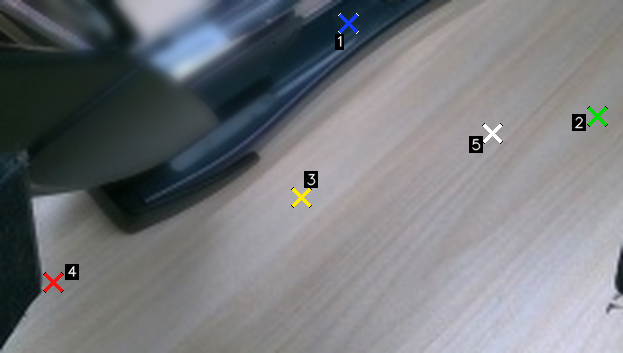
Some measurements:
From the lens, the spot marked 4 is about 7.0 inches away.
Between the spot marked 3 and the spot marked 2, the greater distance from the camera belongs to the spot marked 2.
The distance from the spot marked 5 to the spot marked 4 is 6.5 inches.
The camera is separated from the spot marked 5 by 9.2 inches.
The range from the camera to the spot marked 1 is 8.8 inches.
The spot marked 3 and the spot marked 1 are 2.7 inches apart.
